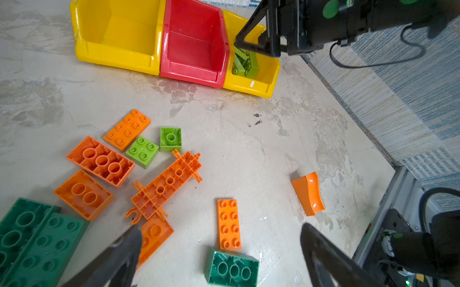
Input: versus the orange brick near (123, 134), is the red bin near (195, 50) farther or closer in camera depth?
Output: Farther
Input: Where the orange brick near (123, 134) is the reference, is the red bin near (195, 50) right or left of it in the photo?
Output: Right
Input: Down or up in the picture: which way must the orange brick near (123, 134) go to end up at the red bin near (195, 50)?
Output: Up
